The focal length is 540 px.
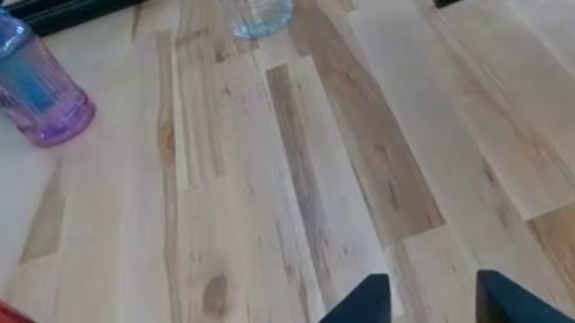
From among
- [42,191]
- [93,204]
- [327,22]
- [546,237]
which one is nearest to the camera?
[546,237]

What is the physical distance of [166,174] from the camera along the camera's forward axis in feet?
1.476

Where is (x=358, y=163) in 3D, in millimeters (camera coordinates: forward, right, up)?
(389, 53, -1)

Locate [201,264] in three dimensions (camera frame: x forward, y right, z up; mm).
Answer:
(373, -56, -70)

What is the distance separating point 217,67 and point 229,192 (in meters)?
0.170

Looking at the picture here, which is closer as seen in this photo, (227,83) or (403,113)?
(403,113)

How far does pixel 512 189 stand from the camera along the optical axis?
32.7 centimetres

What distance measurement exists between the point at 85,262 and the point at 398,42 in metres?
0.307

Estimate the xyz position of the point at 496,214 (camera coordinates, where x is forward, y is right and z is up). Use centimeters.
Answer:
(31.9, 13.0, -3.3)

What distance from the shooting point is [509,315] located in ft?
0.254

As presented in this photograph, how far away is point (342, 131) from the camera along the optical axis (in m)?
0.419

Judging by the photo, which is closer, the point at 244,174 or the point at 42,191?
the point at 244,174

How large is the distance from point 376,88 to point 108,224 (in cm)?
23.3

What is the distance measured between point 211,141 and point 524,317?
1.313 feet

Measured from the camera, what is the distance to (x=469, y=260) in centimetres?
30.3

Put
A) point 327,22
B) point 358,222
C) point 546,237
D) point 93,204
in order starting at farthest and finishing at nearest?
point 327,22, point 93,204, point 358,222, point 546,237

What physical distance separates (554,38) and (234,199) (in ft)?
0.928

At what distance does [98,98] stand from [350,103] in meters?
0.262

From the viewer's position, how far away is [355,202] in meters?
0.364

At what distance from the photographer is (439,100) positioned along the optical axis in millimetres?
407

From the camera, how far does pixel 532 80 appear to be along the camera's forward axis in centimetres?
38.9

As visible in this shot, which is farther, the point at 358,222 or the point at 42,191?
the point at 42,191

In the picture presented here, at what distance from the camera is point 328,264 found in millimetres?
337
